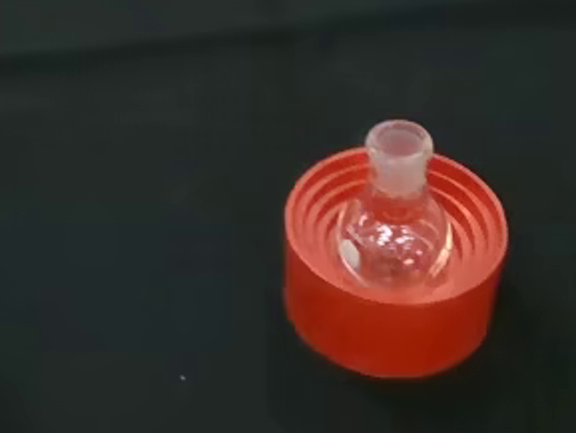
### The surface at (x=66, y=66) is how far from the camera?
~26.6 in

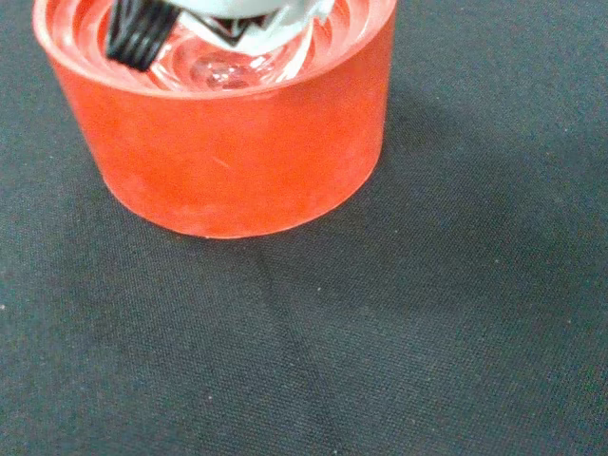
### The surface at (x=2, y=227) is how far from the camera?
~6.7 in

